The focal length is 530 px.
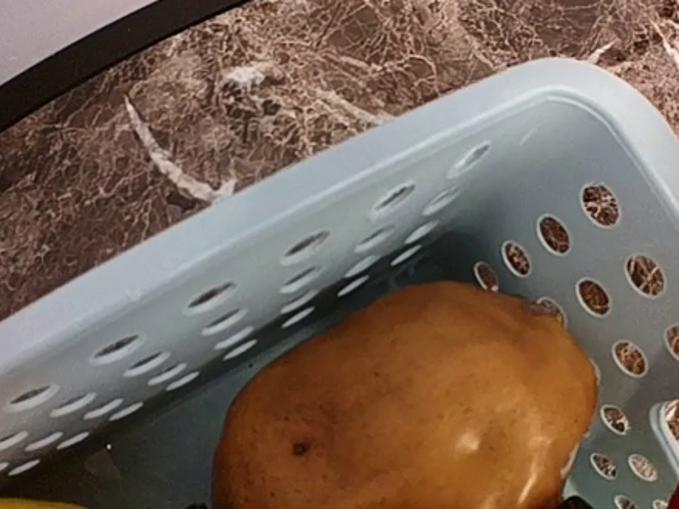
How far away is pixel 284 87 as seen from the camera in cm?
16.2

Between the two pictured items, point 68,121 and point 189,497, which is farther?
point 68,121

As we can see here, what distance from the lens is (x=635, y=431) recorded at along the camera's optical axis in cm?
10.6

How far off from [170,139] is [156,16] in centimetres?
6.1

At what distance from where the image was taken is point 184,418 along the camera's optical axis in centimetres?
13.1

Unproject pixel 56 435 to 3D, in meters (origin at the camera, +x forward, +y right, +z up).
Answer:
(0.096, -0.060, -0.038)

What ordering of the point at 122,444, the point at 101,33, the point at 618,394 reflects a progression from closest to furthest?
the point at 618,394 < the point at 122,444 < the point at 101,33

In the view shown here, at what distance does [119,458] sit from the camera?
0.412 feet

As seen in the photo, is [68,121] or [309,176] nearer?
[309,176]

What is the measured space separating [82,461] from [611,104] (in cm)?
14.7

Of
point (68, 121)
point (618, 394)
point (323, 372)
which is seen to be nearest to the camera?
point (323, 372)

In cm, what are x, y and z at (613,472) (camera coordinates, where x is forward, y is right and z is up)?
(12.1, 7.3, -5.9)

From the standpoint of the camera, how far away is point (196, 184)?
149 millimetres

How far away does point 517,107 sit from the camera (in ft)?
0.237

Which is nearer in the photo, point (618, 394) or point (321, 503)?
point (321, 503)

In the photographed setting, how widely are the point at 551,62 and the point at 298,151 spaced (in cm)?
9.4

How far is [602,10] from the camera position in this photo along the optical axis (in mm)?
193

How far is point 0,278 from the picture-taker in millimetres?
134

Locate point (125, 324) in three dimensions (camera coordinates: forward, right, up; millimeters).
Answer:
(63, -27, -9)

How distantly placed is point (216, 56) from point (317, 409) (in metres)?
0.127

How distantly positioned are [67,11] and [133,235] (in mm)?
94

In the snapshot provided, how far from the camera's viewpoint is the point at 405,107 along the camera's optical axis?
0.541ft

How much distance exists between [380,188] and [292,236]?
14 mm
